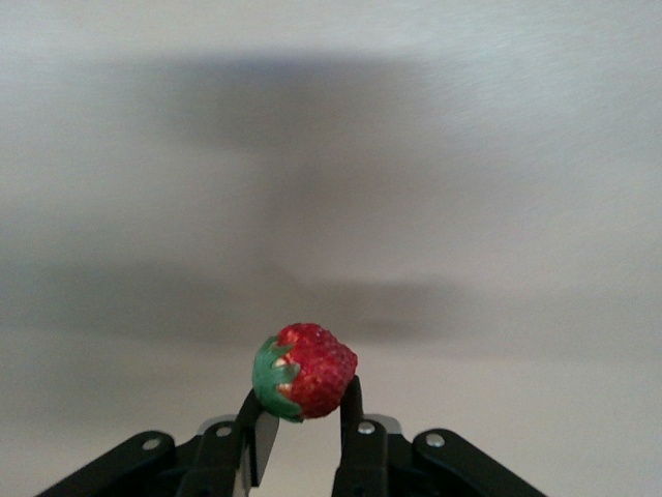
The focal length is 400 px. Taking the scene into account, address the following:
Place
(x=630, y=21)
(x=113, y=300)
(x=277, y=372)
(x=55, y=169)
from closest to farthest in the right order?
(x=277, y=372) < (x=630, y=21) < (x=55, y=169) < (x=113, y=300)

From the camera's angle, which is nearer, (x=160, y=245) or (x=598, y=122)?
(x=598, y=122)

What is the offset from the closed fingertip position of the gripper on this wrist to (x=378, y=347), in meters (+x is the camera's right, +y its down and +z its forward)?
(0.034, -0.009, 0.044)

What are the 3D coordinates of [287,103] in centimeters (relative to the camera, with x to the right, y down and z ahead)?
(-1.9, -6.0, 16.4)

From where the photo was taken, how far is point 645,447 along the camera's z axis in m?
0.220

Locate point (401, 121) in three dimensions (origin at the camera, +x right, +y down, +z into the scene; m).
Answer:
(0.028, -0.053, 0.163)

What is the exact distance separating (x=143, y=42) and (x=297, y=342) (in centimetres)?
13.4

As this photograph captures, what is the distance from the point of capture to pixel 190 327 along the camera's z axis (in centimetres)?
21.4

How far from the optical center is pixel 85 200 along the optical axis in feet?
0.621

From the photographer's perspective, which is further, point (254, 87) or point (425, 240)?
point (425, 240)

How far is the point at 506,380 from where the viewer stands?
21.0 centimetres

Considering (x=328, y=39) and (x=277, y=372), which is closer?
(x=277, y=372)

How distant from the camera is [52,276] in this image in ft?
0.683

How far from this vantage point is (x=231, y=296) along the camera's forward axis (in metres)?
0.204

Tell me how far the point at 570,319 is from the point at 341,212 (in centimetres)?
12.3

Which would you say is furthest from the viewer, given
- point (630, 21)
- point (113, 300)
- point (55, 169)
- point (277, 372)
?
point (113, 300)

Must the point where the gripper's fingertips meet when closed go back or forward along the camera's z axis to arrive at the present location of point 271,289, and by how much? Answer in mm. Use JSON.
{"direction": "forward", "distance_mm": 36}

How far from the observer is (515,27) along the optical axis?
14.7 cm

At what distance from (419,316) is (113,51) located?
0.587 ft

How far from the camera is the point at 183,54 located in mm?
160

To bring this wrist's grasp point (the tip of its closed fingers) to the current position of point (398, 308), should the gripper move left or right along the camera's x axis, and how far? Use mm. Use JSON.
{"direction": "right", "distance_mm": 43}

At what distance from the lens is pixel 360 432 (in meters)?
0.115

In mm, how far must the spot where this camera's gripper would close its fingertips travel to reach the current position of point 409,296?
68

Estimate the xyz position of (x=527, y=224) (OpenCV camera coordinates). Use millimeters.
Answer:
(85, -11, 176)

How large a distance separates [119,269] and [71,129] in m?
0.069

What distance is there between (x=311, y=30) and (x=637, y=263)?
17.3 cm

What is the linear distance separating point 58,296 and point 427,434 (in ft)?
0.668
